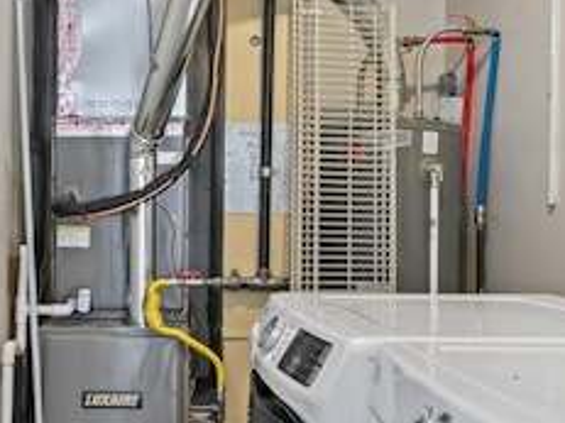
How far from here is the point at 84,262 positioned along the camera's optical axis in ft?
7.27

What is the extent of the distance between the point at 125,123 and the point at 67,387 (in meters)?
0.85

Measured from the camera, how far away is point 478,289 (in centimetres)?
256

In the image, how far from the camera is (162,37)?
195 centimetres

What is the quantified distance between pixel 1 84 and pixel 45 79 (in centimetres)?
51

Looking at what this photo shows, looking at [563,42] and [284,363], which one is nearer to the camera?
[284,363]

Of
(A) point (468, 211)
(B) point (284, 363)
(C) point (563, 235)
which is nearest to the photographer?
(B) point (284, 363)

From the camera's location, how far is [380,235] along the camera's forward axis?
220 cm

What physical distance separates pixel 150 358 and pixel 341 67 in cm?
107

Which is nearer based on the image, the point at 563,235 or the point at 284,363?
the point at 284,363

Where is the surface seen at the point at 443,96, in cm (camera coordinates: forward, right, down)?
(266, 56, -41)

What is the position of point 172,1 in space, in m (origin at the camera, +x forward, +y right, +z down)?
(1.91, -0.31, -0.58)

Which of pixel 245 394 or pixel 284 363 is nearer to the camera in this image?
pixel 284 363

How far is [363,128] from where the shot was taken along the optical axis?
7.27 feet

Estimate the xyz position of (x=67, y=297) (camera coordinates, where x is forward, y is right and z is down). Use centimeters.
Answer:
(219, -71, 28)

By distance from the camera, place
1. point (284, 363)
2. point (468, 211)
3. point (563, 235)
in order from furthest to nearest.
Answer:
point (468, 211) > point (563, 235) > point (284, 363)

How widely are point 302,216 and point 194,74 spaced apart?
59 cm

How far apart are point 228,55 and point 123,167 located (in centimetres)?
50

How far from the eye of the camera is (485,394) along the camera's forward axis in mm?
755

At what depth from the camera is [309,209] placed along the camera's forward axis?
217cm

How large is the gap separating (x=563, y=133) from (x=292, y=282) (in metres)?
0.86

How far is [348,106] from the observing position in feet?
7.24

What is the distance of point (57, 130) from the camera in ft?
7.18
